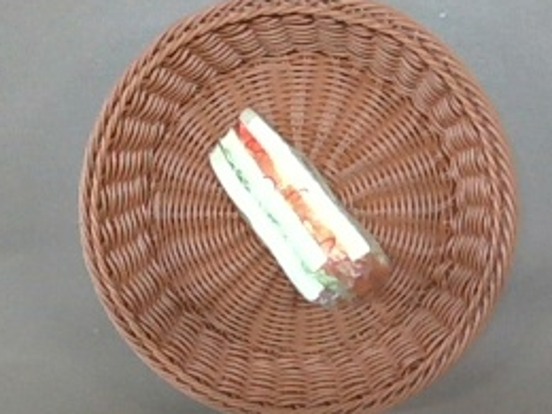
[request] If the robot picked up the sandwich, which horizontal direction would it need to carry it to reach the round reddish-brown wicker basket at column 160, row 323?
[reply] Left
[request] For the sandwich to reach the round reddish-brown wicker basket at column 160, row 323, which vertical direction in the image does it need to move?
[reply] Down
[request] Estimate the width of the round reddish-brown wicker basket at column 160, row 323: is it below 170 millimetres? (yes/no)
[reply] No
